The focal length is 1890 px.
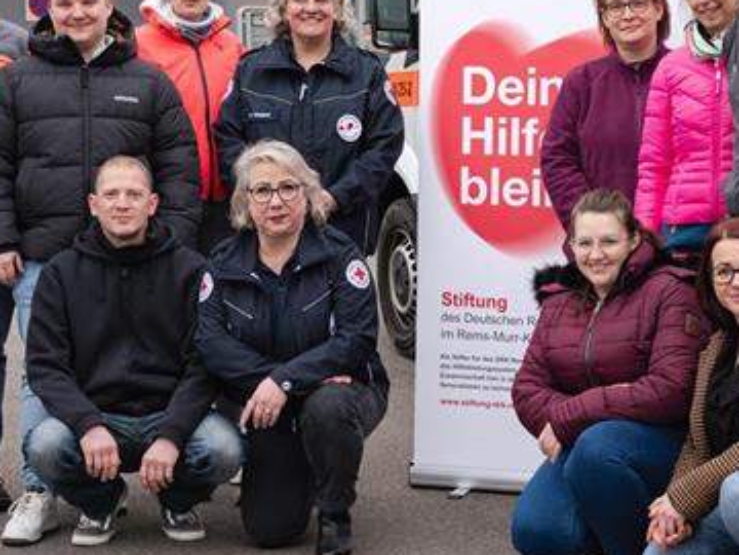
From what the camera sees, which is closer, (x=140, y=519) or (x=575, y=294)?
(x=575, y=294)

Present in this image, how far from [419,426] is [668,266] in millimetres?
1800

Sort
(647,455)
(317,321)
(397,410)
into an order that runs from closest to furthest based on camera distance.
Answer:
(647,455), (317,321), (397,410)

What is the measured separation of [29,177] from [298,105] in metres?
0.92

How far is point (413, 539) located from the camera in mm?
6144

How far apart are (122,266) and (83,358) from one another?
12.4 inches

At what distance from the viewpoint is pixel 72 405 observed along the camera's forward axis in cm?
592

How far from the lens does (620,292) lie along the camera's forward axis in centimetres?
526

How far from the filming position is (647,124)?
18.6ft

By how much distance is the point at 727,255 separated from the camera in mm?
4834

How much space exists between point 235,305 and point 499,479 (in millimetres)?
1342

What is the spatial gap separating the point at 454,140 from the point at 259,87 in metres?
0.75

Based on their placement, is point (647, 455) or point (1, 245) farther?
point (1, 245)

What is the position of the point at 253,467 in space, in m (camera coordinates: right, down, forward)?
(-0.36, 0.60, 6.02)

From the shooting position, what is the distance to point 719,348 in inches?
196

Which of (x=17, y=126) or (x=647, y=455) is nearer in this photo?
(x=647, y=455)

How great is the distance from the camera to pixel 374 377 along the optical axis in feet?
20.0

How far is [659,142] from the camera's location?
5649 mm

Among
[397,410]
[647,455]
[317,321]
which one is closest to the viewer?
[647,455]

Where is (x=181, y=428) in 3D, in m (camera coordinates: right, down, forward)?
(-0.58, 0.46, 5.88)

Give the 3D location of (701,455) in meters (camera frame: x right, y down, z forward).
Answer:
(0.87, 0.47, 4.95)

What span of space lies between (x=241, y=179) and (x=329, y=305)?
48 cm

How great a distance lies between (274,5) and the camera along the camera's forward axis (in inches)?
256
